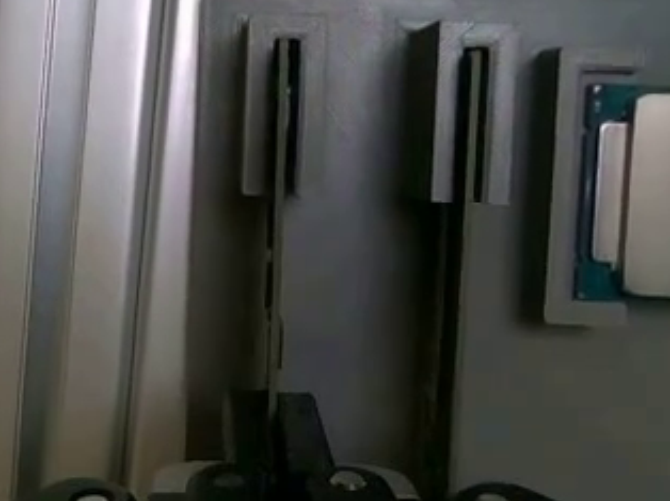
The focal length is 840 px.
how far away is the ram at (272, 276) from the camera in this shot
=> Looks like 18.3 centimetres.
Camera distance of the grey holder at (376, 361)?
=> It's about 19.2 centimetres away.
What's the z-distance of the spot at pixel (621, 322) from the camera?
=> About 18.7 centimetres from the camera.
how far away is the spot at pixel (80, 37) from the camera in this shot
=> Maybe 17.9 centimetres.
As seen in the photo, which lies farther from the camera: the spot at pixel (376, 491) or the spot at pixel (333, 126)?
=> The spot at pixel (333, 126) is the more distant one.
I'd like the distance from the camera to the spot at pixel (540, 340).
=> Estimated at 19.6 centimetres.
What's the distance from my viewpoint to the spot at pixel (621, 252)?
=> Depth: 18.3 centimetres.
